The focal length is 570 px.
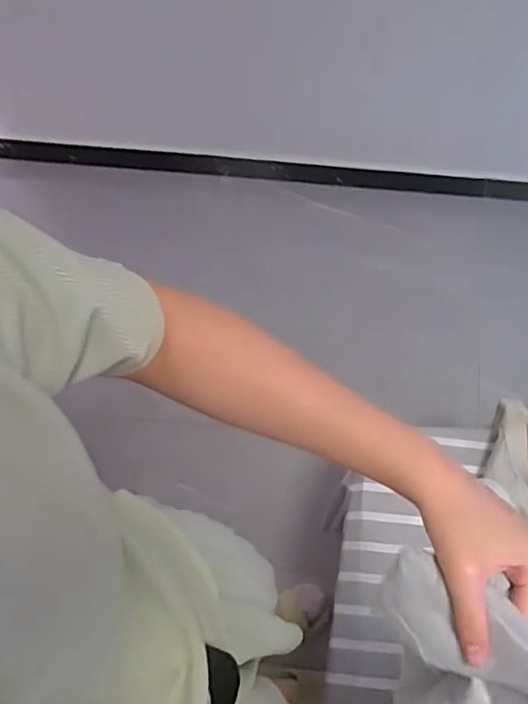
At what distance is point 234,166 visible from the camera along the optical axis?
1902 mm

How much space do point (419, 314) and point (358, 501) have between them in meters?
1.016

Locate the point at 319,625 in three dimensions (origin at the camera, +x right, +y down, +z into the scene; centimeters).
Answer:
(13.4, 58.6, 120.4)

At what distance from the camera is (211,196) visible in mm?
1983

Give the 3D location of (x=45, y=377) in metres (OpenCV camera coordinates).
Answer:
(-0.097, 0.014, 0.322)

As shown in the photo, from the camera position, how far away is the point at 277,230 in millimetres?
1903

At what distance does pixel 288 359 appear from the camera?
37.6cm

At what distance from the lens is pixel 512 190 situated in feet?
5.392

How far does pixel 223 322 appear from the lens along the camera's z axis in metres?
0.387

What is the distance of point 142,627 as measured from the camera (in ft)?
1.232

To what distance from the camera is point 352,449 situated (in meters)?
0.355

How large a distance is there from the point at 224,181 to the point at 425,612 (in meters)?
1.782

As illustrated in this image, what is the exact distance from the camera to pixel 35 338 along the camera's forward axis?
313mm

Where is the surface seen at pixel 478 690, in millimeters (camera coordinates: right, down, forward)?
(131, 206, 314)
